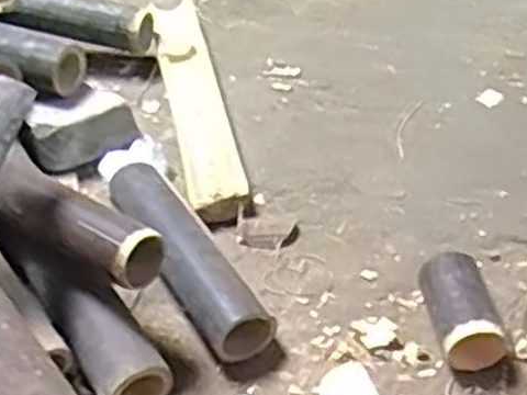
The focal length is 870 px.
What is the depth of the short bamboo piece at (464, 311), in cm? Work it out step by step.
Endpoints: (439, 253), (483, 370)
True size ~ 11.9 cm
Size in the image = sqrt((483 - 439)**2 + (370 - 253)**2) = 125 px
Depth = focal length * true size / size in the image = 870 * 11.9 / 125 = 82.8 cm
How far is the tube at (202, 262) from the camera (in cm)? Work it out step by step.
Endpoints: (119, 168), (257, 354)
True size ~ 24.4 cm
Size in the image = sqrt((257 - 119)**2 + (354 - 168)**2) = 232 px
Depth = focal length * true size / size in the image = 870 * 24.4 / 232 = 91.5 cm
